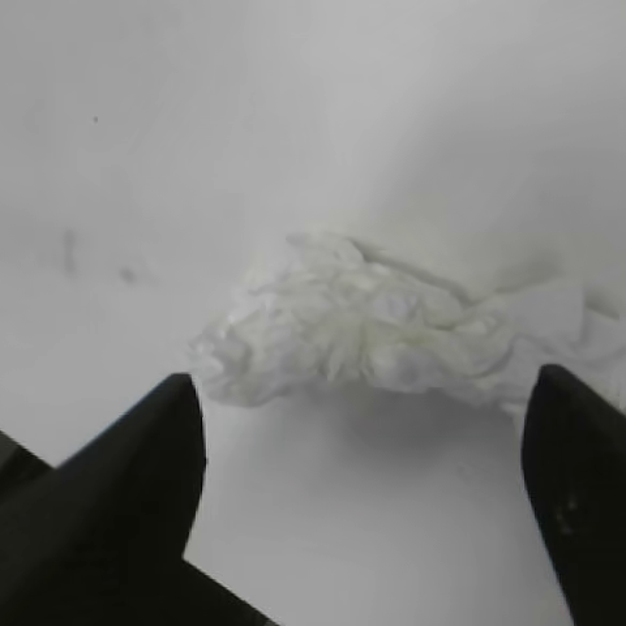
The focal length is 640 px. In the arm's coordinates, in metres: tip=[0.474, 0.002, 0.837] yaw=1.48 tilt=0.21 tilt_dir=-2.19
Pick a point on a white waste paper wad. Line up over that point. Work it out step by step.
White waste paper wad: at (333, 318)
Where the gripper would land: (391, 344)
Gap right in the picture ≈ -0.015 m
Gap up in the picture ≈ 0.006 m
Picture right, in the arm's axes = (cos(yaw), sin(yaw)) = (cos(1.48), sin(1.48)) = (0.091, 0.996)
Picture up, in the arm's axes = (-sin(yaw), cos(yaw)) = (-0.996, 0.091)
Move = gap right · picture right + gap up · picture up = -0.015 · (0.091, 0.996) + 0.006 · (-0.996, 0.091) = (-0.007, -0.014) m
Target = tip + move = (0.474, 0.002) + (-0.007, -0.014) = (0.467, -0.012) m
Distance to move = √((-0.007)² + (-0.014)²) = 0.016 m
Already lined up (within 0.02 m)? 0.016 < 0.02, so yes
